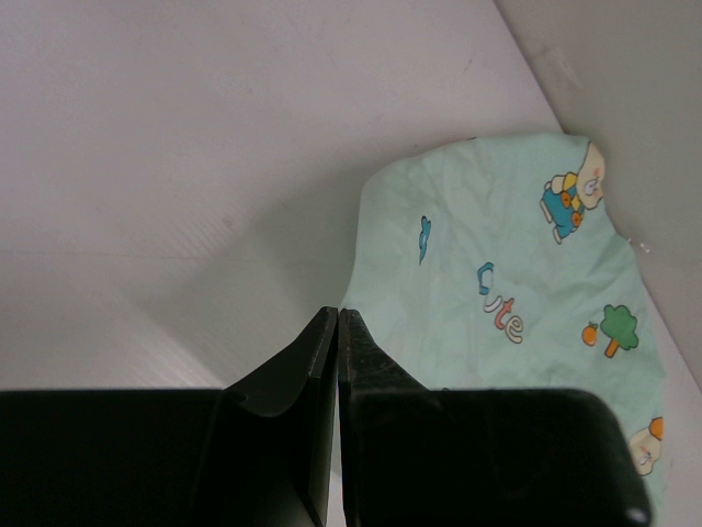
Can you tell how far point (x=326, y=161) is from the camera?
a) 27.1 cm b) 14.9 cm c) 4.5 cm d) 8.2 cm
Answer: a)
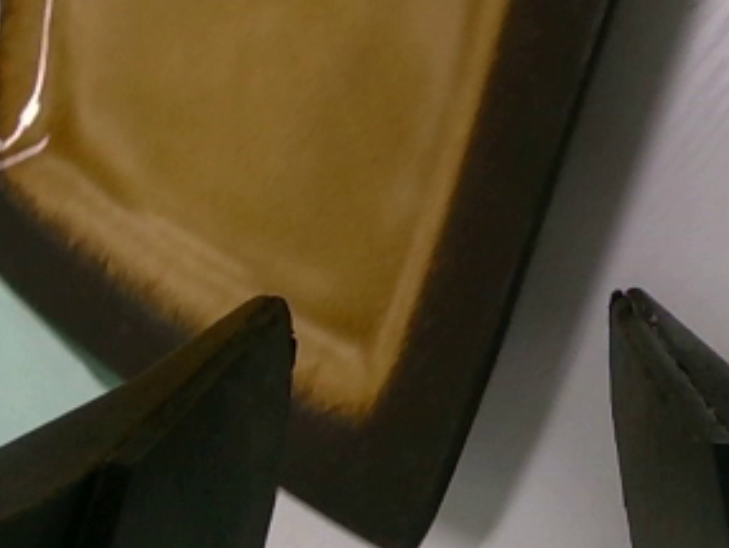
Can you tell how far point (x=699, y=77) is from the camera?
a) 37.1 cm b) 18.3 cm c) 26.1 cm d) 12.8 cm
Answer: b)
